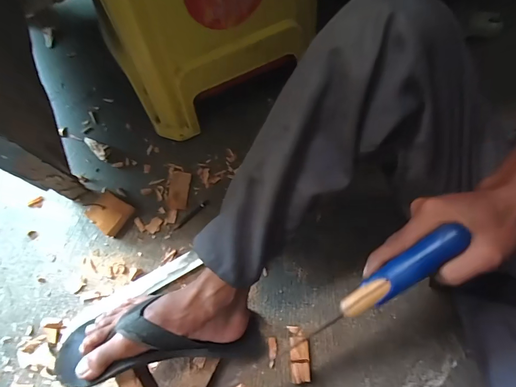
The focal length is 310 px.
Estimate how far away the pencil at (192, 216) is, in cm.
58.4
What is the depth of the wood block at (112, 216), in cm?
57.6
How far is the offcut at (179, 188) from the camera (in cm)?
59.8
